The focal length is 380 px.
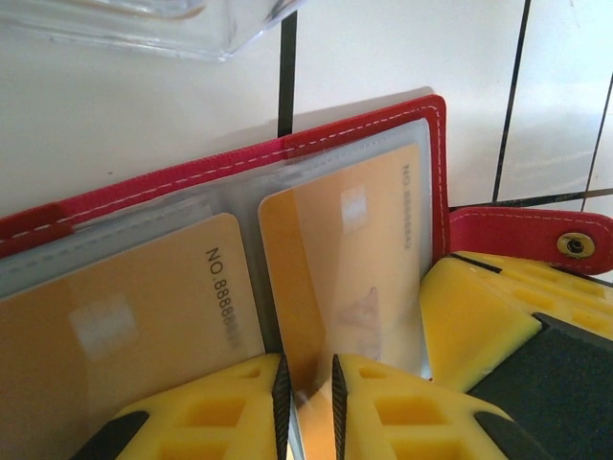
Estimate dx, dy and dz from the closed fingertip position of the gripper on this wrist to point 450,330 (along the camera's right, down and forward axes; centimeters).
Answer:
(3.9, -0.7, 1.1)

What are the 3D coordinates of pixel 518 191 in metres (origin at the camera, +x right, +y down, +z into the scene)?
(0.091, -0.017, 0.160)

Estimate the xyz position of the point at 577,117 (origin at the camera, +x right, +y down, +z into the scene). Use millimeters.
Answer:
(129, -54, 177)

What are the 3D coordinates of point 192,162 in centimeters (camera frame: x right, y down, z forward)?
(-2.2, -1.4, 7.4)

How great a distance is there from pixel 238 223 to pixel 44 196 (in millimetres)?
32

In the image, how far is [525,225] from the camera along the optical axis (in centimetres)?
12.4

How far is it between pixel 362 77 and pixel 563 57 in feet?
0.381

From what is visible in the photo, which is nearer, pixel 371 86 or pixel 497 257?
pixel 371 86

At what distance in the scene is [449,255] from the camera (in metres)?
0.125

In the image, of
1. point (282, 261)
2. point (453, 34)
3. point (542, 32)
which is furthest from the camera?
point (542, 32)

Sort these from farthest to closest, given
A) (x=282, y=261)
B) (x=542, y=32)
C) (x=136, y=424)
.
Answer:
(x=542, y=32), (x=282, y=261), (x=136, y=424)

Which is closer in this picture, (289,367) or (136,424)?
(136,424)

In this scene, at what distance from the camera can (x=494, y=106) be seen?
0.134m

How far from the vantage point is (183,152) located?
74 mm

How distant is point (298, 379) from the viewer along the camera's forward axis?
0.293ft

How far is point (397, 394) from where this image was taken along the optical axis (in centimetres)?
7.0

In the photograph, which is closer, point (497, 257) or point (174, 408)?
point (174, 408)

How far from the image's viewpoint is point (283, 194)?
0.077 meters

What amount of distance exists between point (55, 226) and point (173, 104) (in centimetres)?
3.0

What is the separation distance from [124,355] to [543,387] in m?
0.087

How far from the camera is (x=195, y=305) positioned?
0.230 feet

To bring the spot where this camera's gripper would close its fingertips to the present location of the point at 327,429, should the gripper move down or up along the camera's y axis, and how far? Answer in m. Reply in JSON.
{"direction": "down", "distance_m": 0.018}

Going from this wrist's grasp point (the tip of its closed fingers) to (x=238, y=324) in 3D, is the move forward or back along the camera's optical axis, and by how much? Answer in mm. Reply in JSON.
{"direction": "back", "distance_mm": 17}

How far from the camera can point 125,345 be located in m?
0.064

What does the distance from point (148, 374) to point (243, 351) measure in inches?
0.75

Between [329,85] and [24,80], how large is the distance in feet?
0.196

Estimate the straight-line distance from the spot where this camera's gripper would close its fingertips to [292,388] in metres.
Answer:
0.007
